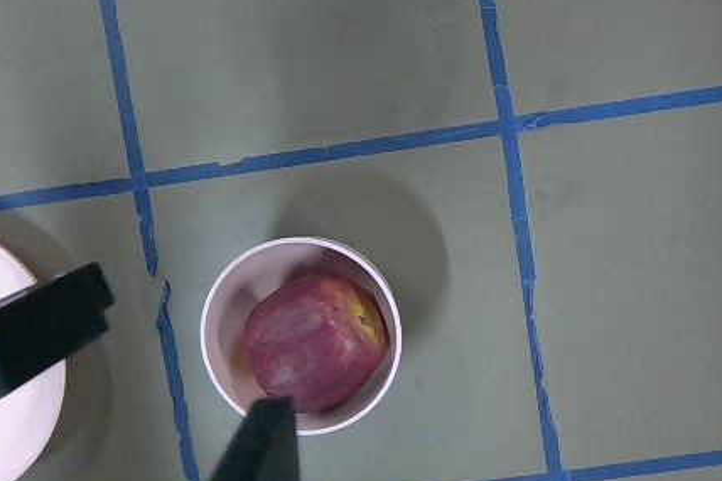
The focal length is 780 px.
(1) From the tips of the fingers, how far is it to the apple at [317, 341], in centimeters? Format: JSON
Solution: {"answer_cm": 33}
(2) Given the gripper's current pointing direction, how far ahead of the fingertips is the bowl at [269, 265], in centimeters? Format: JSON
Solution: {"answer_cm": 34}
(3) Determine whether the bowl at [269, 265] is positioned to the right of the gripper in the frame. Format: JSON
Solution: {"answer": false}
